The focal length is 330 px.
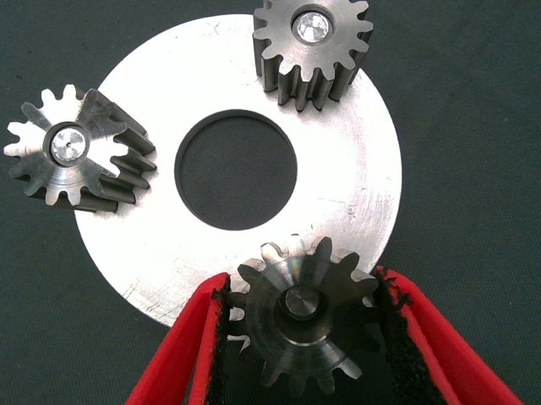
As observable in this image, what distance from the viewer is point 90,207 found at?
0.117 metres

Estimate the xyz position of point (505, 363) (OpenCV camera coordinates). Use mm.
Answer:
(98, 71, 138)

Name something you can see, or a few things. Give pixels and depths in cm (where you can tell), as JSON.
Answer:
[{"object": "silver ring plate", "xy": [360, 181]}, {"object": "smaller gear", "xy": [302, 315], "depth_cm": 9.2}]

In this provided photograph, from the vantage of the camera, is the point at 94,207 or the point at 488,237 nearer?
the point at 94,207

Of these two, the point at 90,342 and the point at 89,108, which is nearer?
the point at 89,108

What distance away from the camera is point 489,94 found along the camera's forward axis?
0.488 feet

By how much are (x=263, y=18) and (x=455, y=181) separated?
0.349ft

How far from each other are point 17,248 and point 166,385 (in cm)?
12.1

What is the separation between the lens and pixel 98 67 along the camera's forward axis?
14.9cm

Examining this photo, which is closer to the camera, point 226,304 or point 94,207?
point 226,304

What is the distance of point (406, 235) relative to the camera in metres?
0.142

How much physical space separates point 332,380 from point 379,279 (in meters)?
0.029

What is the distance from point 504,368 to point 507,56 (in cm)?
14.1

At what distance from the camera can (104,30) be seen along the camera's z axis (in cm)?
15.1

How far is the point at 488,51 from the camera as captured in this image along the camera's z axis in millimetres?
151

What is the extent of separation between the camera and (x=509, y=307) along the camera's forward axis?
0.140 metres

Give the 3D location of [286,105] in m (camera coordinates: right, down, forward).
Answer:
(0.005, -0.040, 0.140)

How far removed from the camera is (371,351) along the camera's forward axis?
0.085 metres
